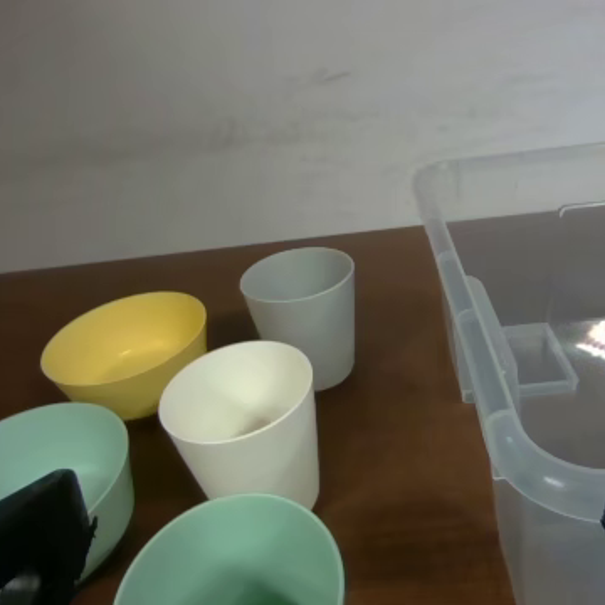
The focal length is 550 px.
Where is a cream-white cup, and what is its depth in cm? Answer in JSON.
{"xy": [237, 400], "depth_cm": 31.0}
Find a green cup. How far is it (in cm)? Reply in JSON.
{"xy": [244, 552], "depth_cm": 21.5}
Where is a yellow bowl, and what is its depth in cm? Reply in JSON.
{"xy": [113, 355], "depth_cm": 44.5}
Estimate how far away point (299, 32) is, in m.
0.528
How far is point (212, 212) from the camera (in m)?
0.618
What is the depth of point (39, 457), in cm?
33.6
